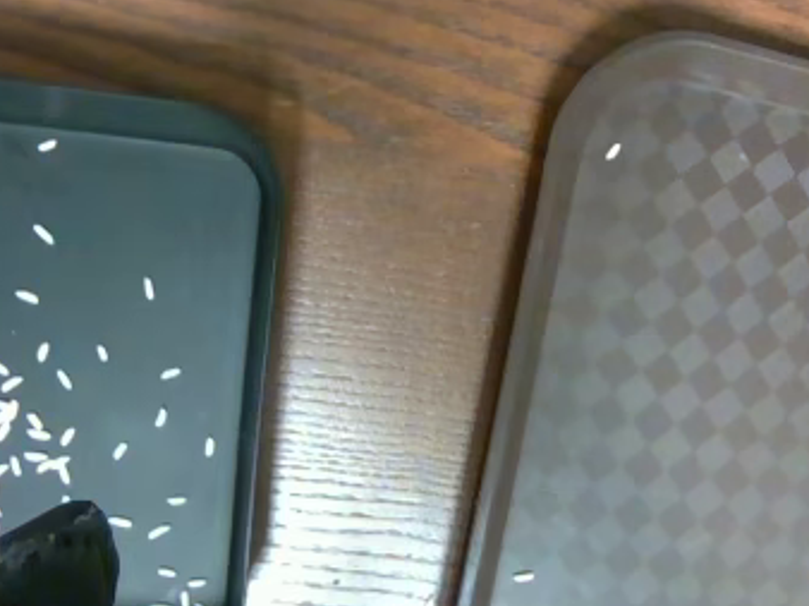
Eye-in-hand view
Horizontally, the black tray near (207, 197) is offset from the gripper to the left.
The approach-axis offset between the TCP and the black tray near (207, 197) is 164 millimetres.
